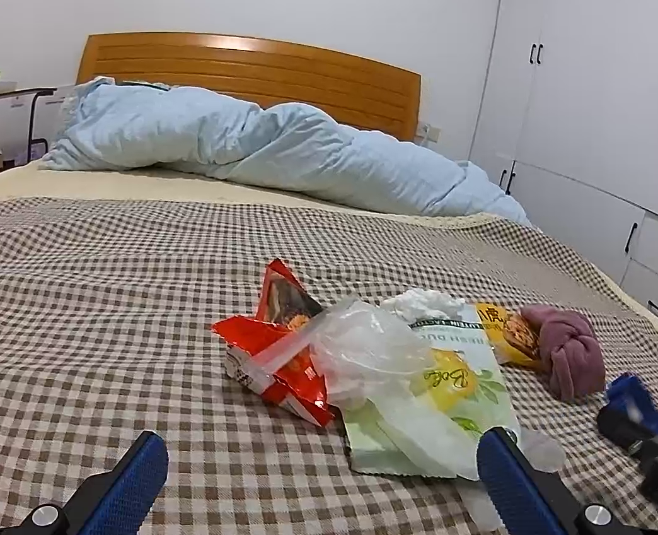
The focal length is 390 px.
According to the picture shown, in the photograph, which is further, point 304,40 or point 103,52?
point 304,40

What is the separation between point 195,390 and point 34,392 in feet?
0.350

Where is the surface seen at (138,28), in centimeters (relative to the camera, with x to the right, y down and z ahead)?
(-92.7, -125.1, 151.3)

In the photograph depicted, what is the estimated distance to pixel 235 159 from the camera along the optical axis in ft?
3.134

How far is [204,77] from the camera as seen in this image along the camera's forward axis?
1665 millimetres

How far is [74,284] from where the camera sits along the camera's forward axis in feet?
1.075

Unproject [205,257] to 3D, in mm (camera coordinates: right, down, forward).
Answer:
(-141, -14, 430)

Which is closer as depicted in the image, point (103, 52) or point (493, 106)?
point (103, 52)

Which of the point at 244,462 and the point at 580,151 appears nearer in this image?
the point at 244,462

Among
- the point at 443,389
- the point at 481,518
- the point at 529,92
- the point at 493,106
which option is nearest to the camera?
the point at 481,518

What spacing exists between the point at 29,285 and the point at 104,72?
1745mm

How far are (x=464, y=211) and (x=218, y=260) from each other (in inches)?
27.69

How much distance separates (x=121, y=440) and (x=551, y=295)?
2.171 feet

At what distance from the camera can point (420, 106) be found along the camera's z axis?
2.052 m

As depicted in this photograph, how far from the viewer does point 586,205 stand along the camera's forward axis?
1.381 meters

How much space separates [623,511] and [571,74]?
1.907 m

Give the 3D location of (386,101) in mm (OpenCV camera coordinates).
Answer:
(303, -899, 1936)

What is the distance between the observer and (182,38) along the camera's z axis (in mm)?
1569

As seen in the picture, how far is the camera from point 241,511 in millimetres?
147

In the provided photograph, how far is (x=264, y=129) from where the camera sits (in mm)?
920

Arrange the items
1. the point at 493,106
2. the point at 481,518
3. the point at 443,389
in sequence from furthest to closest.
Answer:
the point at 493,106 → the point at 443,389 → the point at 481,518

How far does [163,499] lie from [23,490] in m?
0.075

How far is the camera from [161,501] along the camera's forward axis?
0.464 feet
